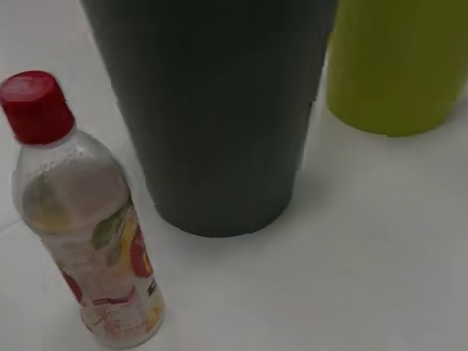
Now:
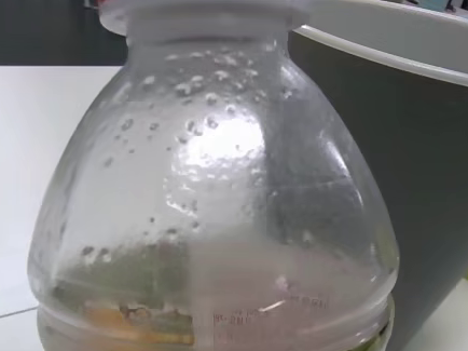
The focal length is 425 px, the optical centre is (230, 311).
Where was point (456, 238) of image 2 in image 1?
[251, 100]
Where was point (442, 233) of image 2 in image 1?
[237, 100]
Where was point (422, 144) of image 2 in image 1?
[178, 33]
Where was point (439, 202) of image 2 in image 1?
[218, 76]
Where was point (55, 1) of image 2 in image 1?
out of view
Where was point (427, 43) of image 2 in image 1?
out of view
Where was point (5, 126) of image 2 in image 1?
out of view
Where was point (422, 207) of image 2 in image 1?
[208, 83]
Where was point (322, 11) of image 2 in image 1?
out of view
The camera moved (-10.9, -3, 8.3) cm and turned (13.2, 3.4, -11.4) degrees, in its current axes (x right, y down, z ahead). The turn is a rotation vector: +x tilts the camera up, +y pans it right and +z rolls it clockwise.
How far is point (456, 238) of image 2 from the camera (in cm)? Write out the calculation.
In image 1: (251, 100)
Lens distortion: small
Corrected for the turn = (251, 100) rotated by (-13.2, -3.4, 11.4) degrees = (254, 216)
Shift in x = 254 - 456 = -202 px
Pixels from centre = 254 - 230 = 24 px
Depth = (focal length * move right - pixels from centre * move ahead) / shift = (425 * (-10.9) - 24 * 8.3) / (-202) = (-4632.5 - 199.2) / (-202) = -4831.7 / (-202) = 23.9 cm
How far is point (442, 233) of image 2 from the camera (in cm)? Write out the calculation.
In image 1: (237, 100)
Lens distortion: small
Corrected for the turn = (237, 100) rotated by (-13.2, -3.4, 11.4) degrees = (241, 214)
Shift in x = 241 - 442 = -201 px
Pixels from centre = 241 - 230 = 11 px
Depth = (focal length * move right - pixels from centre * move ahead) / shift = (425 * (-10.9) - 11 * 8.3) / (-201) = (-4632.5 - 91.3) / (-201) = -4723.8 / (-201) = 23.5 cm
